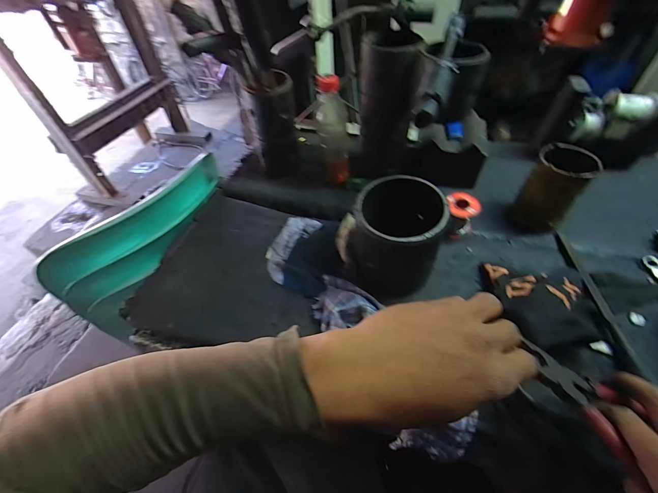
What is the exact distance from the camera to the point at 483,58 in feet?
1.229

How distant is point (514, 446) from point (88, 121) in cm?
294.2

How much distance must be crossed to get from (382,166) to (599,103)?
1.238ft

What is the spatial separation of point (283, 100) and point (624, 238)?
0.573 m

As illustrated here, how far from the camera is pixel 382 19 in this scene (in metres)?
0.441

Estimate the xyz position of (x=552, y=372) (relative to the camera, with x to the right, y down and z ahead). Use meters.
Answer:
(0.208, 0.117, 0.278)

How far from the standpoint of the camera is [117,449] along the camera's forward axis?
17.1cm

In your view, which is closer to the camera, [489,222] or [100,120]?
[489,222]

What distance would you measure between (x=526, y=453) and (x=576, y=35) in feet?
2.735

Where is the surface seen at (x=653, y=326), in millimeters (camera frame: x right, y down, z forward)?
(398, 98, 366)

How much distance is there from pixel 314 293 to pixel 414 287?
0.460ft

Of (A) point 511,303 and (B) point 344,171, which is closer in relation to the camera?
(A) point 511,303

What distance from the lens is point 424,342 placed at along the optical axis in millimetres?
188

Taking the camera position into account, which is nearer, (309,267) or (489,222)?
(309,267)

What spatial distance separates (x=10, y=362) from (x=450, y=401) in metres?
2.333

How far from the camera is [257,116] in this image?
513 mm

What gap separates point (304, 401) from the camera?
0.569ft

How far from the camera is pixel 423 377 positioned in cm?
17.9

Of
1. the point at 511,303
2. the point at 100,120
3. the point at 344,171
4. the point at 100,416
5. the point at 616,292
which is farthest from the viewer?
the point at 100,120

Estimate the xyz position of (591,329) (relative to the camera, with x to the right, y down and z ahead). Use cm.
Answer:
(30.6, 9.7, 34.7)

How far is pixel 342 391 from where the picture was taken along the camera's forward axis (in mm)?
177

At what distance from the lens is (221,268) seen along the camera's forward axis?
0.481 metres

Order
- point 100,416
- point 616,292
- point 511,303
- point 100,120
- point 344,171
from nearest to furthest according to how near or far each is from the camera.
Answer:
point 100,416 → point 511,303 → point 616,292 → point 344,171 → point 100,120
